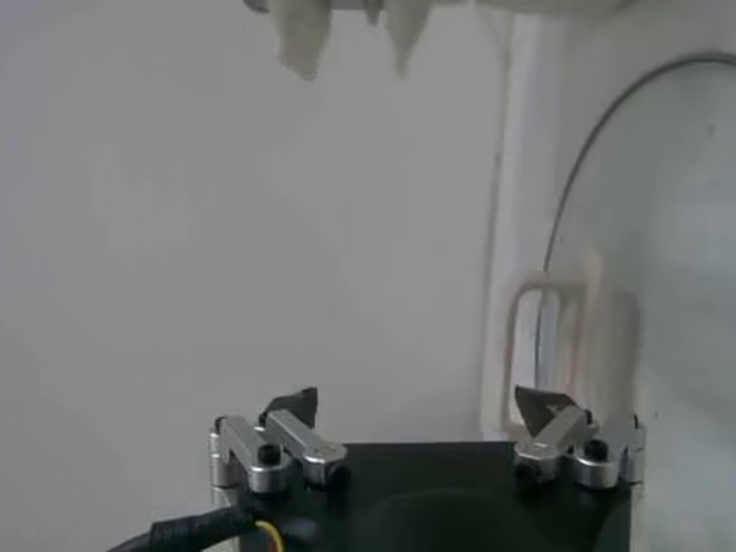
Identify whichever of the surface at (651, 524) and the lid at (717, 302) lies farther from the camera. The surface at (651, 524).
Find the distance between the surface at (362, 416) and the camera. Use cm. About 66.4 cm.
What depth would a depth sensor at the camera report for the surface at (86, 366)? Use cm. About 67.3 cm.
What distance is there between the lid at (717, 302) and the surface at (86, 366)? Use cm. About 71.6 cm.
